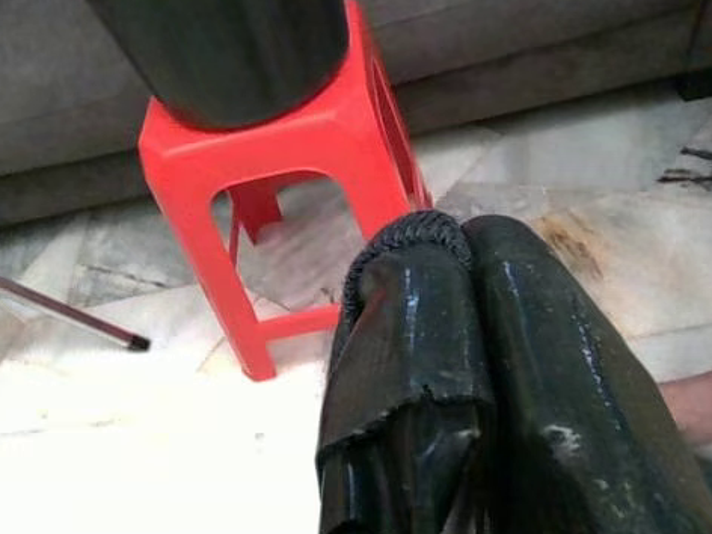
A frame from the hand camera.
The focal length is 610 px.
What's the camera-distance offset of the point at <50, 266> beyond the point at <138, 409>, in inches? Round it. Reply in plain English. 10in more distance.
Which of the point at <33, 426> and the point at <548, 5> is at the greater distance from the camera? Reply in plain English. The point at <33, 426> is further away.
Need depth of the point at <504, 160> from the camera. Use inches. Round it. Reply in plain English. It's roughly 45in from the lens.
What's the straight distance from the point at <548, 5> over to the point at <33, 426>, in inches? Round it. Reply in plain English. ~42in
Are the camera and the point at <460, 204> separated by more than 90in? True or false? False.
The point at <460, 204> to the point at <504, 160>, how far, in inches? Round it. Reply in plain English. Approximately 5in.
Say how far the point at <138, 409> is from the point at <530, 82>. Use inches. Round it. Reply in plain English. Around 33in, point to point.
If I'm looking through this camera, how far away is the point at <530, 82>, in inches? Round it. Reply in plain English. The camera is 40in from the point at <530, 82>.
